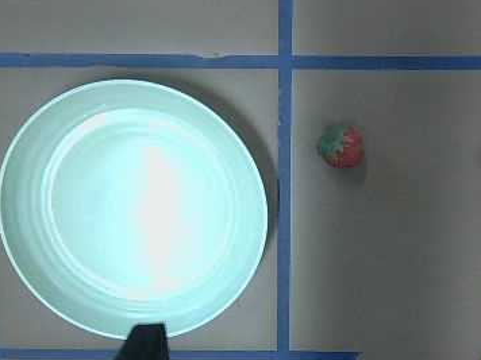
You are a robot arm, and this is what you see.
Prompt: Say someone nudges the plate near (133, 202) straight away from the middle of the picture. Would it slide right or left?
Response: left

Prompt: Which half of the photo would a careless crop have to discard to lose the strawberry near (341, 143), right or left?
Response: right

